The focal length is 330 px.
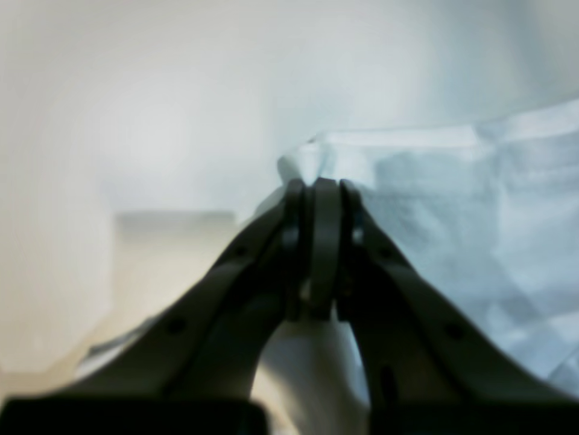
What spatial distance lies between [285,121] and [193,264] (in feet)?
0.192

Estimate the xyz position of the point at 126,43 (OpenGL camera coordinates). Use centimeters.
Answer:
(-4.9, 5.3, -10.6)

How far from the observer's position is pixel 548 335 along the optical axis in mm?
120

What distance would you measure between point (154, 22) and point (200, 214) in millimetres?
60

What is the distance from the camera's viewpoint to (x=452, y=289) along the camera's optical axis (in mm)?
117

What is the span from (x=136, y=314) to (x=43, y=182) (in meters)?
0.053

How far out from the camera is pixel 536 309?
0.118 meters

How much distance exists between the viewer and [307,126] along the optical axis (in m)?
0.114

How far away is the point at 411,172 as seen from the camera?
116 millimetres

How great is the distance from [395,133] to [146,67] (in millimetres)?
85

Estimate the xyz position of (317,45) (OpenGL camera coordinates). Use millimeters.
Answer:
(9, 56, -107)

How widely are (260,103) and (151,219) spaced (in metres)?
0.053

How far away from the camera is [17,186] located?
11.5 centimetres

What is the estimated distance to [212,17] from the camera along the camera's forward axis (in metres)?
0.104

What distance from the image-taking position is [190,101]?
109 millimetres

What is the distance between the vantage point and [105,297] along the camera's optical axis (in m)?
0.121

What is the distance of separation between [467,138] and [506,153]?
0.016m

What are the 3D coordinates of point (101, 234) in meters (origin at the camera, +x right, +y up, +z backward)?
(-0.063, -0.006, -0.117)
